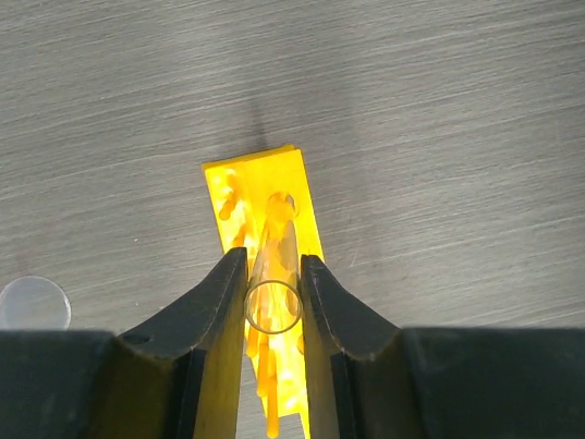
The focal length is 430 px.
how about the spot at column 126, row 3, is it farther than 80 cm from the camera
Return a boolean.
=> False
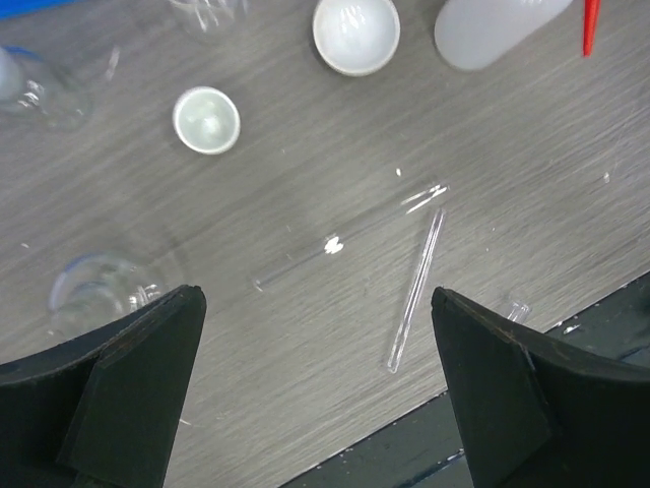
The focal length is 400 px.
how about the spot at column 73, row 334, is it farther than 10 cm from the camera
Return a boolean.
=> True
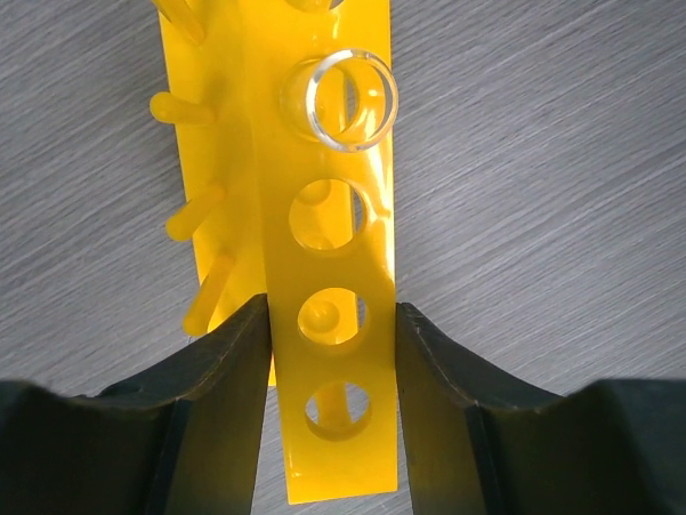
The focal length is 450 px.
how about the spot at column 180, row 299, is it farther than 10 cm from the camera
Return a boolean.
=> True
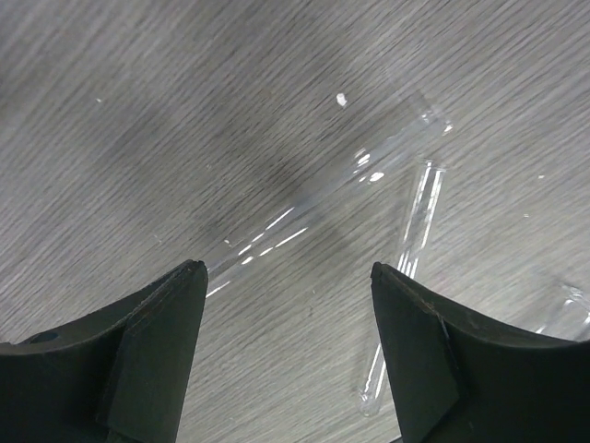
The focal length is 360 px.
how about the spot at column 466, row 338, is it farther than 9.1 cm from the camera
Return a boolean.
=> False
